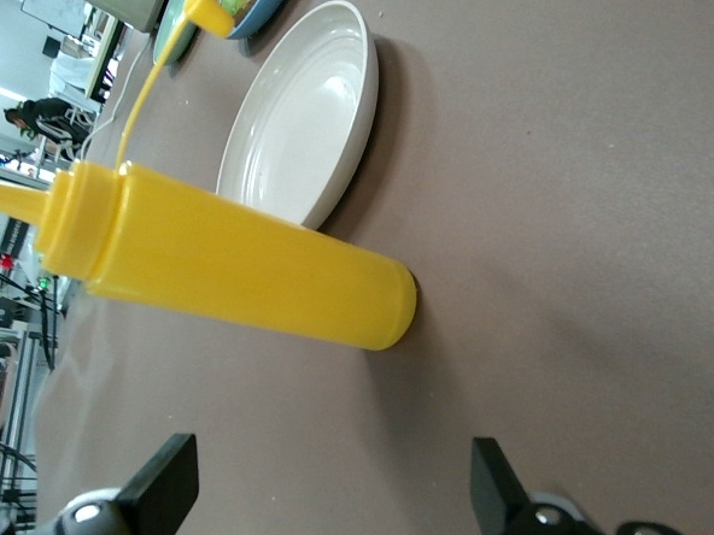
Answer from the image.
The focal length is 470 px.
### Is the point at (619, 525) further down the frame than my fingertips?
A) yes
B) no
A)

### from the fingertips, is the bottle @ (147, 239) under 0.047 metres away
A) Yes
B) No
B)

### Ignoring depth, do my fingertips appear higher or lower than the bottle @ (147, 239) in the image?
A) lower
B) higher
A)

